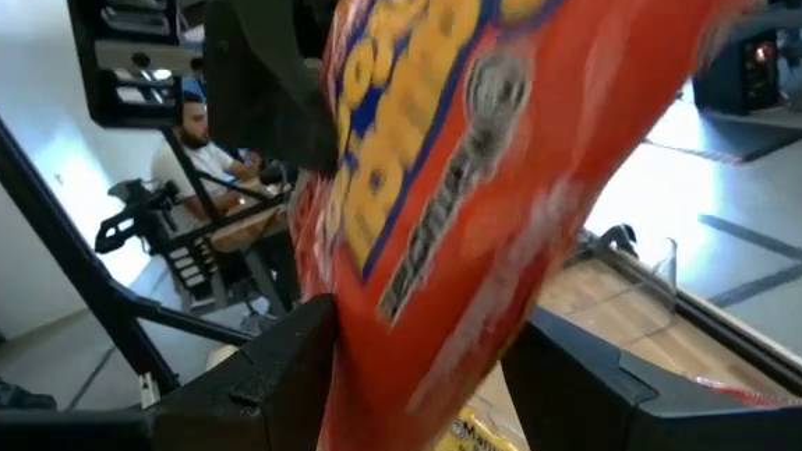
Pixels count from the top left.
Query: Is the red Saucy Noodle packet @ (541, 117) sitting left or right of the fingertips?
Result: That's right.
